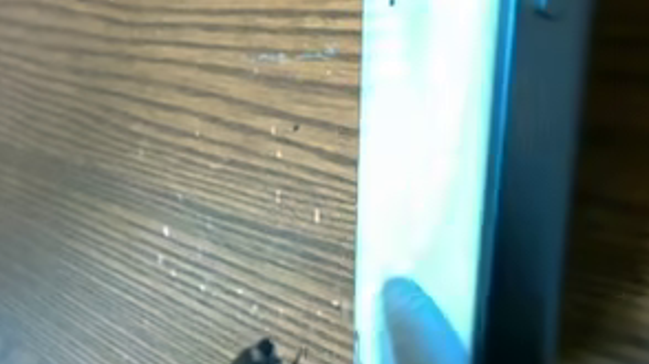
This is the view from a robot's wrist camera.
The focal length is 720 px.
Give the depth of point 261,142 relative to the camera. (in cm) About 16.8 centimetres from the camera.
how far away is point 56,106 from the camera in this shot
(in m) 0.243 metres, roughly.
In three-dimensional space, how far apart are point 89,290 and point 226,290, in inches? About 3.3 inches apart.
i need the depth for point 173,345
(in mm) Roughly 223 millimetres from the viewpoint.
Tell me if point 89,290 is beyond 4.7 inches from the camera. yes
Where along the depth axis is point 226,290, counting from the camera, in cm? 19.4 centimetres, roughly.
